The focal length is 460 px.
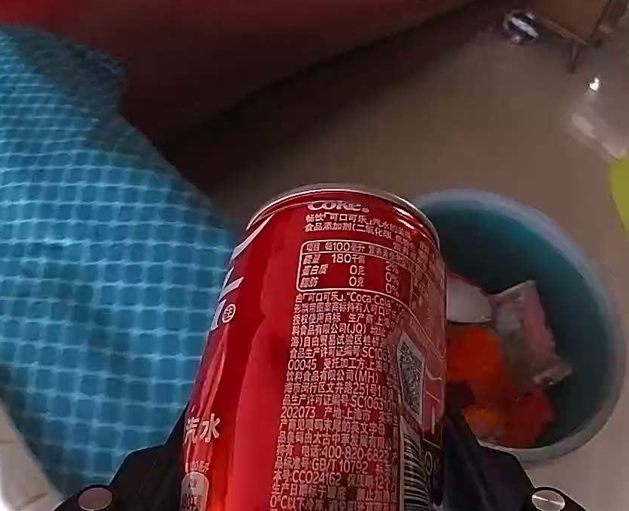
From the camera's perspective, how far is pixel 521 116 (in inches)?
50.07

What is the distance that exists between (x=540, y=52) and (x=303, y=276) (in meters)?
1.984

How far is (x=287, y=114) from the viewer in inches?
30.58

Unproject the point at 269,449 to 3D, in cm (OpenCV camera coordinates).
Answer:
(-0.8, 3.3, 7.4)

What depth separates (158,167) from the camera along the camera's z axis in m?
0.252

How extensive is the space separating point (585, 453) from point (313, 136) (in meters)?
0.882

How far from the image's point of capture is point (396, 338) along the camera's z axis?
8.9 centimetres

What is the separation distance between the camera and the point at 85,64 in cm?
41.4

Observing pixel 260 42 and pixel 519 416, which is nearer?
pixel 519 416

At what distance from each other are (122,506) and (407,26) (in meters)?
0.985

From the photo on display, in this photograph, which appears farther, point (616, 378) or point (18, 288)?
point (616, 378)

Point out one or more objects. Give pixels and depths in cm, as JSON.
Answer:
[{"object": "lid", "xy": [626, 187], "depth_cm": 14.2}, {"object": "blue trash bin", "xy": [595, 290], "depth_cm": 35.1}, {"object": "red Coca-Cola can", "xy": [325, 410], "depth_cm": 7.7}]

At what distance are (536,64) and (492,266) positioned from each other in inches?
59.36

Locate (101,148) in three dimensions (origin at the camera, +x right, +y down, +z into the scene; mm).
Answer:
(-125, -65, 247)

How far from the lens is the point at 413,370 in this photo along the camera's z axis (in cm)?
8.9

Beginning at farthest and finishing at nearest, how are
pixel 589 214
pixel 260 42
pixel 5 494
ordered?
pixel 589 214 → pixel 260 42 → pixel 5 494

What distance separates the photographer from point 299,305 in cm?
9.0

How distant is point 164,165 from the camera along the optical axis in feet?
0.849
